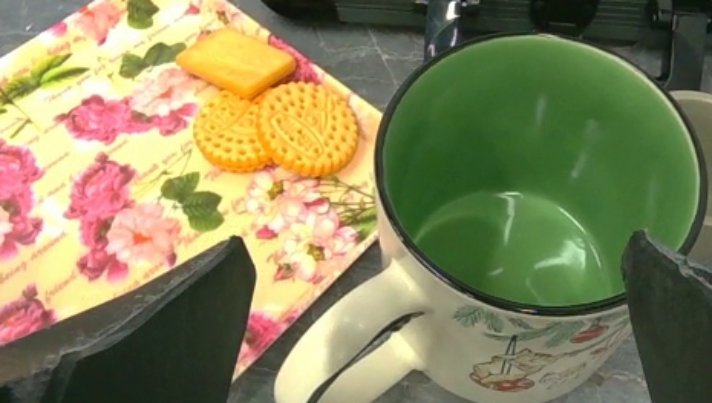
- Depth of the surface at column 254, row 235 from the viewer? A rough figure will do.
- 31 centimeters
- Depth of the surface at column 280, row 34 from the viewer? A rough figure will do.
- 37 centimeters
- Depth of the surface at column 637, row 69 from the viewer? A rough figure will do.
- 21 centimeters
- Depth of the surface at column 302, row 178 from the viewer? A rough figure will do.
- 32 centimeters
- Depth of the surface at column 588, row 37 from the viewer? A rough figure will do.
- 34 centimeters
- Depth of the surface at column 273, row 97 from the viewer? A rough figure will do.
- 31 centimeters
